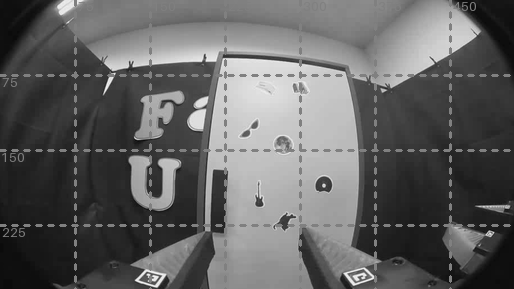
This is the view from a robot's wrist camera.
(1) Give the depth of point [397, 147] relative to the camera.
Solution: Point [397, 147] sits about 32.5 inches away.
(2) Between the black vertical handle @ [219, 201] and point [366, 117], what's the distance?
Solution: Around 37.9 inches.
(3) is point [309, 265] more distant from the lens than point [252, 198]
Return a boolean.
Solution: false
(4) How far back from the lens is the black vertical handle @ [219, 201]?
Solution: About 12.4 inches.
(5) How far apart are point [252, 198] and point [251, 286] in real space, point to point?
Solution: Roughly 10.7 inches.
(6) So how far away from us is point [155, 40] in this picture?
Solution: Depth: 59.1 inches.
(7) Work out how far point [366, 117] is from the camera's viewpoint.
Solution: Close to 35.2 inches.
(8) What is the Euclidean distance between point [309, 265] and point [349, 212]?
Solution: They're about 12.0 inches apart.
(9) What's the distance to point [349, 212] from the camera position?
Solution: Roughly 13.3 inches.
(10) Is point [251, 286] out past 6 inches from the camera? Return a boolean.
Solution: true
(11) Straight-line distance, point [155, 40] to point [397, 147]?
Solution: About 98.4 inches, straight-line.
